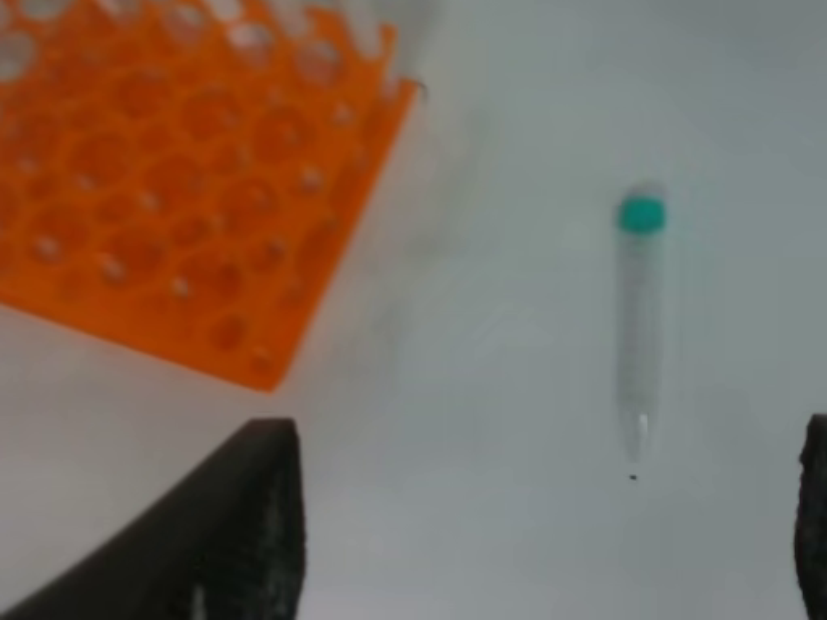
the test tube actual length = 12.7 centimetres
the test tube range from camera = 43.6 centimetres
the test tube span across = 1.9 centimetres
